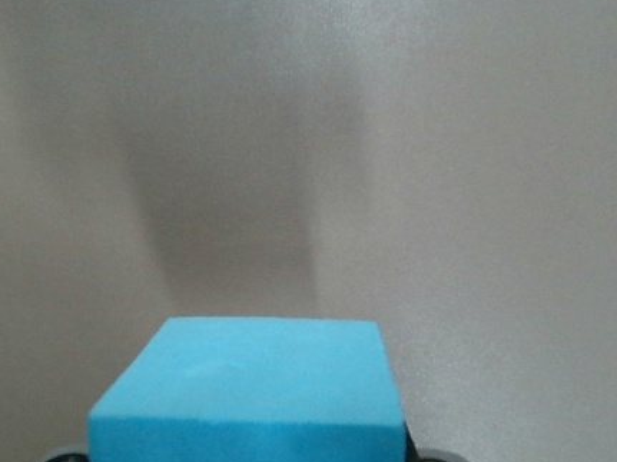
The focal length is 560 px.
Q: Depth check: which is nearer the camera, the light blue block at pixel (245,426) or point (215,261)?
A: light blue block at pixel (245,426)
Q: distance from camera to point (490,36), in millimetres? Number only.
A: 227
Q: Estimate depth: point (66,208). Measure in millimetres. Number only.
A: 243
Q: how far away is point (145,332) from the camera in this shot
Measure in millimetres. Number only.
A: 251
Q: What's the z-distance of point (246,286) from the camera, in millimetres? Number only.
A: 247
